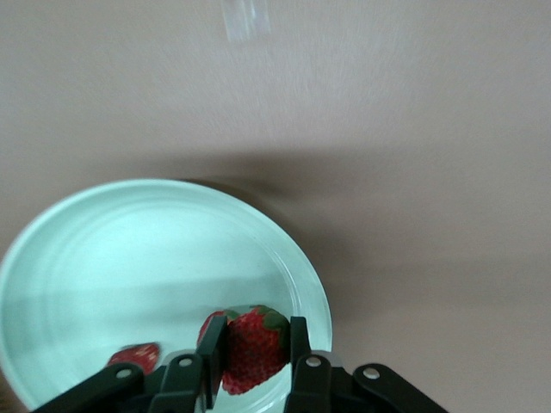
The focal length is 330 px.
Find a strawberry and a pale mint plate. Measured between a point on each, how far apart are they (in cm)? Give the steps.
Strawberry: pixel (144, 354), depth: about 21.0 cm
Pale mint plate: pixel (129, 261), depth: about 20.4 cm
Difference in the image plane: about 6.0 cm
Depth difference = 21.0 - 20.4 = 0.6 cm
Distance = sqrt(difference in the image plane^2 + depth difference^2) = sqrt(6.0^2 + 0.6^2) = 6.0 cm
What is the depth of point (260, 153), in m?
0.194
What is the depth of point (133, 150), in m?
0.192
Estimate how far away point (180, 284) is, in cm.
20.9
